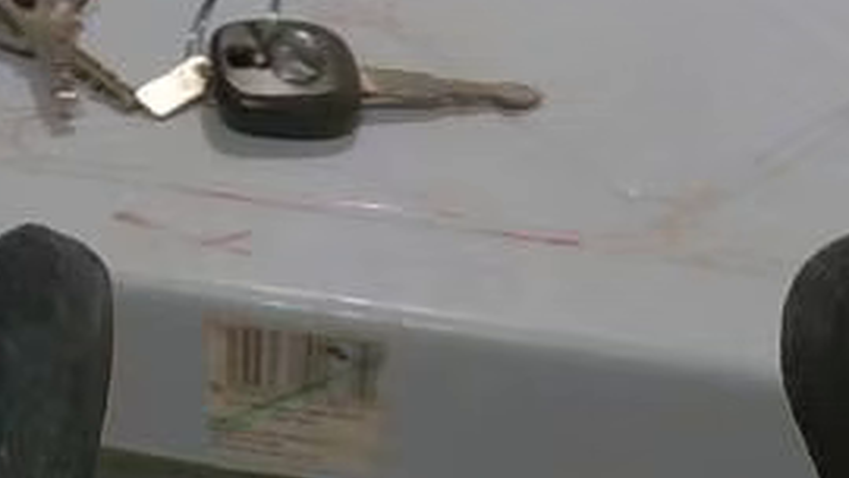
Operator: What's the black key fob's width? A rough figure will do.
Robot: 0.03 m.
